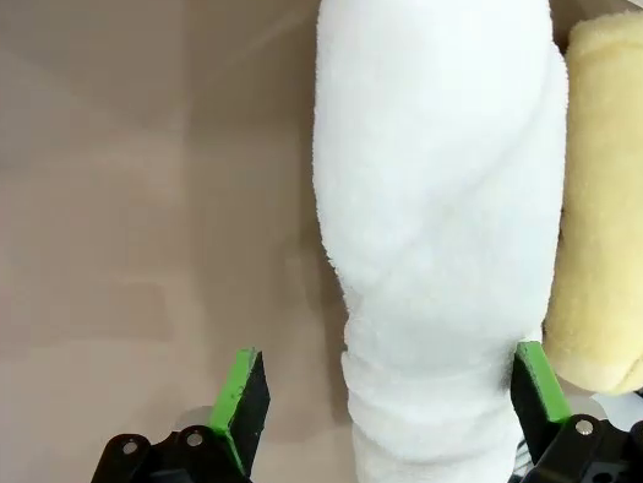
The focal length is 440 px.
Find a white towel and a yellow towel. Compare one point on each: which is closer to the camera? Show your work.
White towel: at (439, 215), depth ~ 12.7 cm
Yellow towel: at (622, 204), depth ~ 19.6 cm
Comparison: 12.7 < 19.6
Answer: white towel
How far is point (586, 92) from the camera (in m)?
0.195
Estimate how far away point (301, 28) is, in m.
0.157
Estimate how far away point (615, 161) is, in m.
0.192
